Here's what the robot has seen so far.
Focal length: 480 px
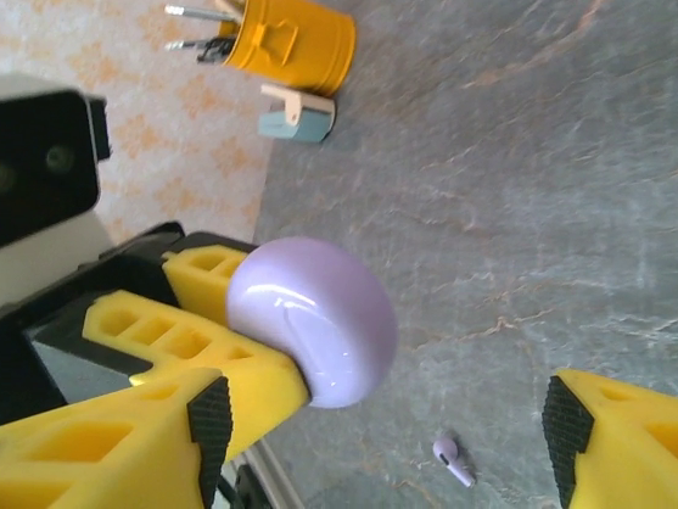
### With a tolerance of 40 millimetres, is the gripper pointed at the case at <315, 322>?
yep

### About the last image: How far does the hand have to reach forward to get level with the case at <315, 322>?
22 millimetres

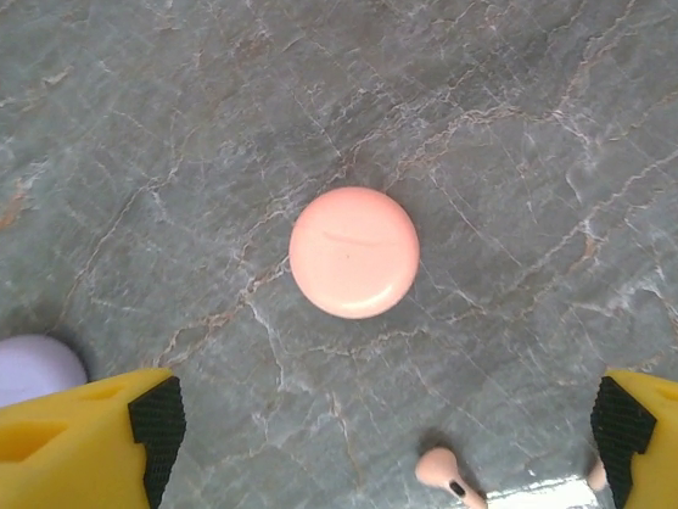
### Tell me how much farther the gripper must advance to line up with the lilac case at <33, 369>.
74 millimetres

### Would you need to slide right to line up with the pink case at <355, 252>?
nope

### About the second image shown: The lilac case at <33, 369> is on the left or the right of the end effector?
left

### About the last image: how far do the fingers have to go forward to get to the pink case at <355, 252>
80 millimetres

